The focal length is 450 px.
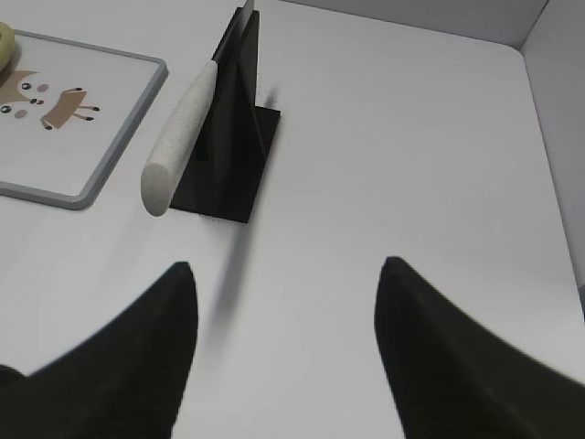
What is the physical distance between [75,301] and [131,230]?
0.07 m

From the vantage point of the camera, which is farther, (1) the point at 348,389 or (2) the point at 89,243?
(2) the point at 89,243

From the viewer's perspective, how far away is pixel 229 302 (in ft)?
1.23

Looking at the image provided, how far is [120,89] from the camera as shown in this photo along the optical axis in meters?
0.51

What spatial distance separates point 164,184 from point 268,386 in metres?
0.18

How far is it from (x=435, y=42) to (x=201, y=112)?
18.21 inches

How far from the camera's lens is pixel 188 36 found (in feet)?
1.92

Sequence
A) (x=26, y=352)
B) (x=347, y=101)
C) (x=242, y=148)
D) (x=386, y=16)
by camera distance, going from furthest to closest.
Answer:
(x=386, y=16) > (x=347, y=101) > (x=242, y=148) > (x=26, y=352)

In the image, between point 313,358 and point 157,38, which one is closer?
point 313,358

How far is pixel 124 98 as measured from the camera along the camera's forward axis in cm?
49.8

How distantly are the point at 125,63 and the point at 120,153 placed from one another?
137 millimetres

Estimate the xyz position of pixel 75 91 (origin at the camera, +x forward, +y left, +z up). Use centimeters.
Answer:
(49.6, 24.0, 12.2)

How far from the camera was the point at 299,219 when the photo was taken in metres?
0.43

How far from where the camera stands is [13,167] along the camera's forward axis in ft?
1.40

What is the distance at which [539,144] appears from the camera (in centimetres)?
53.7

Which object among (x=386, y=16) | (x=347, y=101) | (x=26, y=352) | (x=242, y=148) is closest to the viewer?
(x=26, y=352)

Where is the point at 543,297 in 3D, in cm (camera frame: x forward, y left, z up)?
(41.3, -22.7, -8.7)

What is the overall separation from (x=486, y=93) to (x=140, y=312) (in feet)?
1.93

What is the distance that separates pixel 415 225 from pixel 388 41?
0.31 m

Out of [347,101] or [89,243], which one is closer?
[89,243]

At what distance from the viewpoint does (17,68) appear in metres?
0.51

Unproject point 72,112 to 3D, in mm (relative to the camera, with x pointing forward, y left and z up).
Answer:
(476, 233, 94)

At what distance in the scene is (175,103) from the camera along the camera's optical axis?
51.0cm
